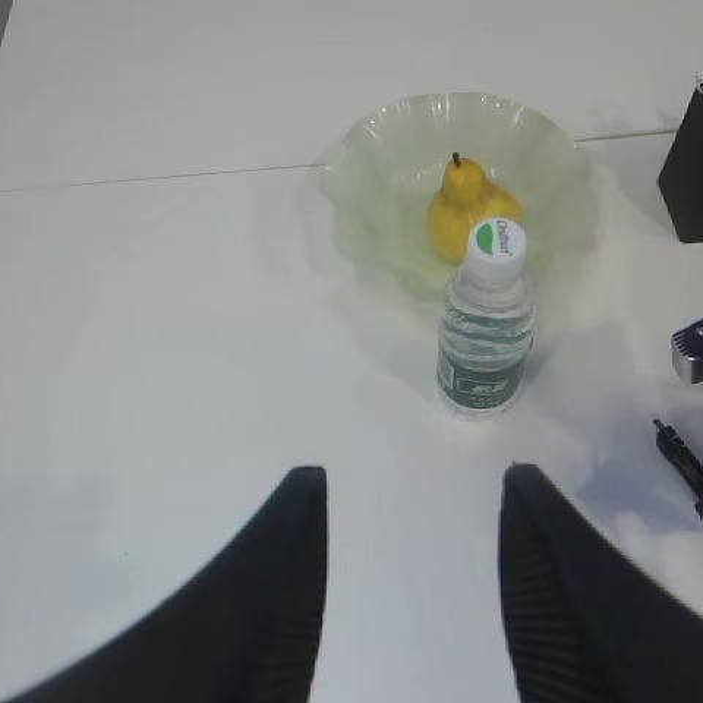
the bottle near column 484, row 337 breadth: 5.2 cm.
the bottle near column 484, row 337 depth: 42.0 cm.
